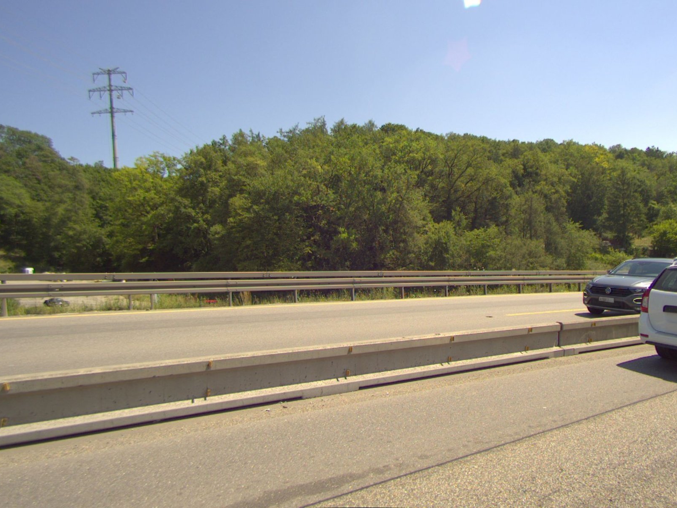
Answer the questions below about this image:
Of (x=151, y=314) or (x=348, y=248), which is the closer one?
(x=151, y=314)

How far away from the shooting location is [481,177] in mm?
71240

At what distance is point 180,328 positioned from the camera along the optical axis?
26.3ft

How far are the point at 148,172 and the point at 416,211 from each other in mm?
51799

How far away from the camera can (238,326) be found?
26.3 feet

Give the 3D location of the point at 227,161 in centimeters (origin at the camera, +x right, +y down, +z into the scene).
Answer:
(-1856, -1496, 7122)

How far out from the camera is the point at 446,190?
73.4m

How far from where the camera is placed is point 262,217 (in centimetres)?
6587

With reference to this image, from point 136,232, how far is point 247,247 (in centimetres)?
3211

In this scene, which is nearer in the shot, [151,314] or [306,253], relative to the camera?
[151,314]

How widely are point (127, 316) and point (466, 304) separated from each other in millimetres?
8607

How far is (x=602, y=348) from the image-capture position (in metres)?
6.50

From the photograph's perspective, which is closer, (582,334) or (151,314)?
(582,334)

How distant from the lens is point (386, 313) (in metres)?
10.0

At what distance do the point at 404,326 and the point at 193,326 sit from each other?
4.10m

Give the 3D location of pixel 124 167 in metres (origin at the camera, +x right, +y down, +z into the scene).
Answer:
(-40.00, -15.63, 81.00)

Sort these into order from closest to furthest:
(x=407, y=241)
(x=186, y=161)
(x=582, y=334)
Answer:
(x=582, y=334)
(x=407, y=241)
(x=186, y=161)

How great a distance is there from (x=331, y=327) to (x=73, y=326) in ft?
15.7

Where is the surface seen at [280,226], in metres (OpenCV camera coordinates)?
(-8.32, -3.83, 60.95)

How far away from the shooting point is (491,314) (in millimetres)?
9958

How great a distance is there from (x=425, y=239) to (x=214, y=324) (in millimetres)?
52102

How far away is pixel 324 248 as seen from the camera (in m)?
63.1

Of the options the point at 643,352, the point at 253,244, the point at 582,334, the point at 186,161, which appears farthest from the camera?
the point at 186,161
